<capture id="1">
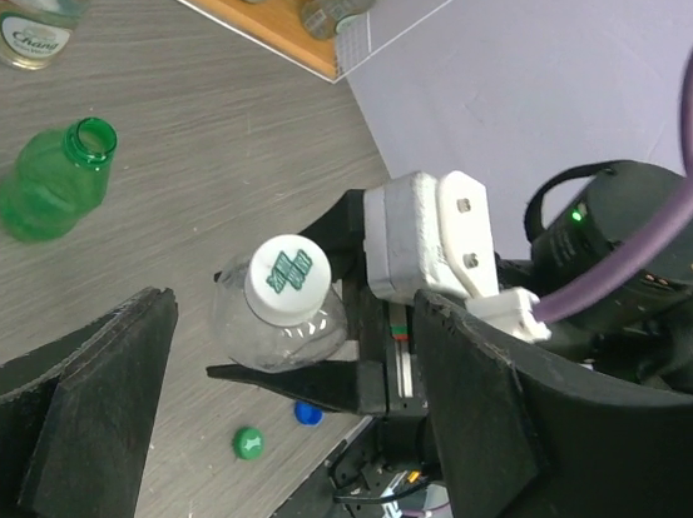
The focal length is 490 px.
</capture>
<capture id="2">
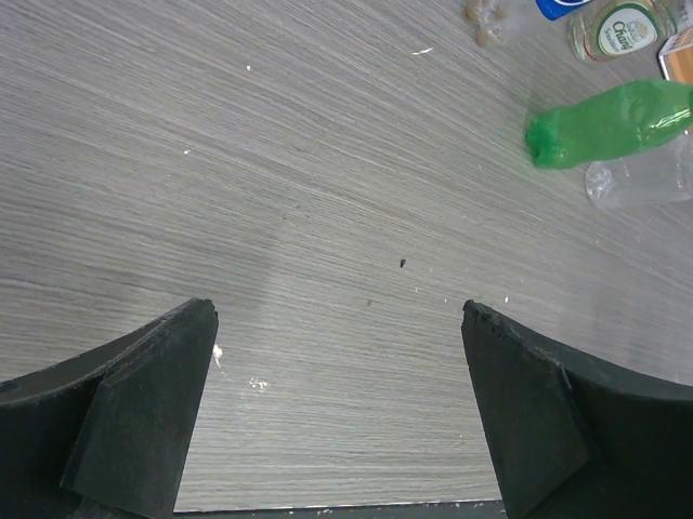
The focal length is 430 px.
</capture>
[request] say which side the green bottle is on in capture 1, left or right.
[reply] Left.
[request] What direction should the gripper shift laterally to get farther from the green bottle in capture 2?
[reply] Left.
